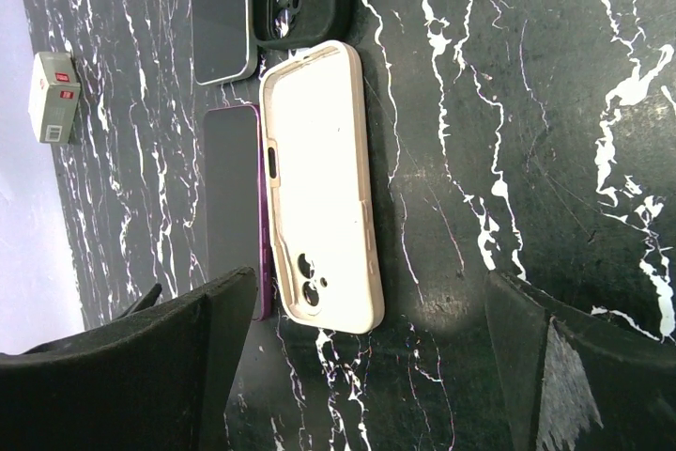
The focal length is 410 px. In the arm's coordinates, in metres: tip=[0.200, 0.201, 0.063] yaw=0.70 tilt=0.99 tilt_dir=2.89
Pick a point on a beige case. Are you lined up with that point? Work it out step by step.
Beige case: pixel (313, 86)
Going straight down, the gripper lands at: (444, 257)
Offset right in the picture ≈ -0.085 m
Offset up in the picture ≈ 0.087 m
Picture right, in the arm's axes = (cos(yaw), sin(yaw)) = (cos(0.70), sin(0.70)) = (0.765, 0.644)
Picture up, in the arm's axes = (-sin(yaw), cos(yaw)) = (-0.644, 0.765)
Move = offset right * picture right + offset up * picture up = -0.085 * (0.765, 0.644) + 0.087 * (-0.644, 0.765) = (-0.121, 0.012) m
Goal = tip + move = (0.200, 0.201) + (-0.121, 0.012) = (0.079, 0.213) m
Distance to move = sqrt((-0.121)^2 + 0.012^2) = 0.122 m
Lined up (within 0.02 m)? 0.122 >= 0.02, so no
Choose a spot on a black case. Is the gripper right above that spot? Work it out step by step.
Black case: pixel (326, 23)
Going straight down, the gripper lands at: (444, 257)
Offset right in the picture ≈ -0.067 m
Offset up in the picture ≈ 0.116 m
Picture right, in the arm's axes = (cos(yaw), sin(yaw)) = (cos(0.70), sin(0.70)) = (0.765, 0.644)
Picture up, in the arm's axes = (-sin(yaw), cos(yaw)) = (-0.644, 0.765)
Move = offset right * picture right + offset up * picture up = -0.067 * (0.765, 0.644) + 0.116 * (-0.644, 0.765) = (-0.126, 0.046) m
Goal = tip + move = (0.200, 0.201) + (-0.126, 0.046) = (0.074, 0.247) m
Distance to move = sqrt((-0.126)^2 + 0.046^2) = 0.134 m
Lined up (within 0.02 m)? 0.134 >= 0.02, so no
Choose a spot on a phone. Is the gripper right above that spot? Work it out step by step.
Phone: pixel (238, 221)
Going straight down, the gripper lands at: (444, 257)
Offset right in the picture ≈ -0.174 m
Offset up in the picture ≈ 0.007 m
Picture right, in the arm's axes = (cos(yaw), sin(yaw)) = (cos(0.70), sin(0.70)) = (0.765, 0.644)
Picture up, in the arm's axes = (-sin(yaw), cos(yaw)) = (-0.644, 0.765)
Move = offset right * picture right + offset up * picture up = -0.174 * (0.765, 0.644) + 0.007 * (-0.644, 0.765) = (-0.138, -0.107) m
Goal = tip + move = (0.200, 0.201) + (-0.138, -0.107) = (0.062, 0.094) m
Distance to move = sqrt((-0.138)^2 + (-0.107)^2) = 0.175 m
Lined up (within 0.02 m)? 0.175 >= 0.02, so no
